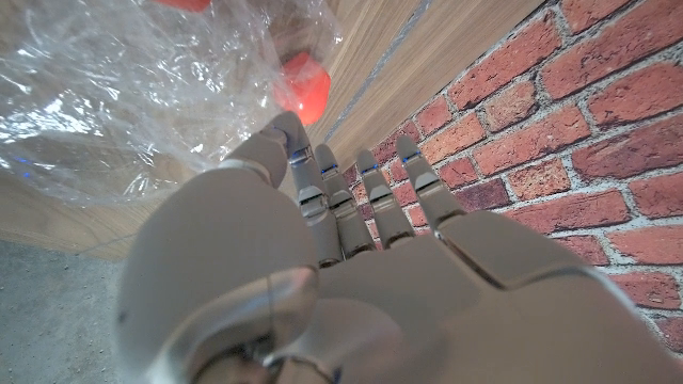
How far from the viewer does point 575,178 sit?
399 millimetres

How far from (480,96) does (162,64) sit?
0.520 m

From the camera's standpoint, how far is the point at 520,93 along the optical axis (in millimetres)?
422

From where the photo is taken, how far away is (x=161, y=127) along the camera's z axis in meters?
0.236

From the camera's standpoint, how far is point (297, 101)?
227mm

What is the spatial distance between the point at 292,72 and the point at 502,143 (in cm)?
44.1

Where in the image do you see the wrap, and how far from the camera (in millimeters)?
(107, 96), 181 millimeters

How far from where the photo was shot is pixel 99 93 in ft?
0.577

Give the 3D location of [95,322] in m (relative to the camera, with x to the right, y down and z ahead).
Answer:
(-0.620, 0.295, 0.613)

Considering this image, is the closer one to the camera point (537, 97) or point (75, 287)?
point (537, 97)

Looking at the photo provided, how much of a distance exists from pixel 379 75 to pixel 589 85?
317mm

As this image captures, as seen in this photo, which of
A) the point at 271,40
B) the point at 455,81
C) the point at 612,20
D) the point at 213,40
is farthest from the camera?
the point at 455,81

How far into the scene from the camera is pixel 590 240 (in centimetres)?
40.9

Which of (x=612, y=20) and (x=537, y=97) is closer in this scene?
(x=612, y=20)

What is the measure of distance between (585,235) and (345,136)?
1.524ft

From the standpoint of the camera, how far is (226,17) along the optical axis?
166 mm

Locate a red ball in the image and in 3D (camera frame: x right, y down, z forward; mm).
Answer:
(304,86), at (-30, -96, 223)

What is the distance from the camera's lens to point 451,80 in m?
0.510

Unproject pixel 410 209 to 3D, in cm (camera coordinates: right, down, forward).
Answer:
(22.2, 3.2, 71.3)
